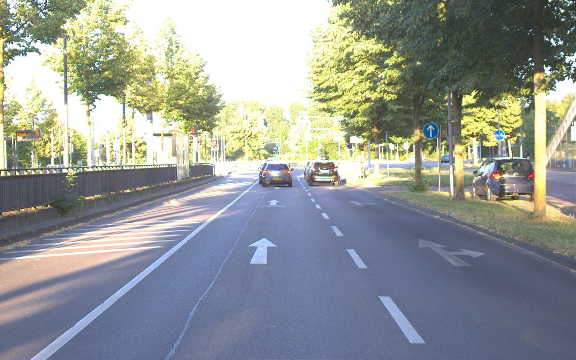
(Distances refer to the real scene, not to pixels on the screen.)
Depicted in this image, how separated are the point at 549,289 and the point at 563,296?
2.79 feet

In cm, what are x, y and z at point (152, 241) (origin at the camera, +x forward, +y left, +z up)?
(2017, 263, -126)

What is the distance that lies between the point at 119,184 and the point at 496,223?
1467cm

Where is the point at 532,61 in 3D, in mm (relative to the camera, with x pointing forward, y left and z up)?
(23214, -5556, 2568)

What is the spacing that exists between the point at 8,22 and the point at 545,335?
51.3 ft

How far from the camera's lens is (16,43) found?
22349 millimetres

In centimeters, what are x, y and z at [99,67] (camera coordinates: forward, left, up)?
(3209, 582, 339)

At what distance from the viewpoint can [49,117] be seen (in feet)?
239

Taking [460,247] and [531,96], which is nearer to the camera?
[460,247]

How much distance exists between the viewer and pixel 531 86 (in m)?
24.0

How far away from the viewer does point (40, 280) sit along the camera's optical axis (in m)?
13.8

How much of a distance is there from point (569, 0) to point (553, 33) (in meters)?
0.85

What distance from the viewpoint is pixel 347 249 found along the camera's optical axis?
18503 mm

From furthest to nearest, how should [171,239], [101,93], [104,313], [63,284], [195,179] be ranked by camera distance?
[195,179] → [101,93] → [171,239] → [63,284] → [104,313]

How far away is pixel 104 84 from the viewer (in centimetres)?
3203

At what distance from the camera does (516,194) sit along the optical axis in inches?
1420

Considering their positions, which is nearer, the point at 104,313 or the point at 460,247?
the point at 104,313

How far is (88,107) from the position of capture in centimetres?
3331

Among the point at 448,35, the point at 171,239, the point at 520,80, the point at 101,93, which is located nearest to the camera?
the point at 171,239

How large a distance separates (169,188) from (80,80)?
44.8 ft

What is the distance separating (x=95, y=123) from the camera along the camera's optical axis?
32487mm

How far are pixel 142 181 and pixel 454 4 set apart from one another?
21502mm

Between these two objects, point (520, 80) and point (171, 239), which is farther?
point (520, 80)
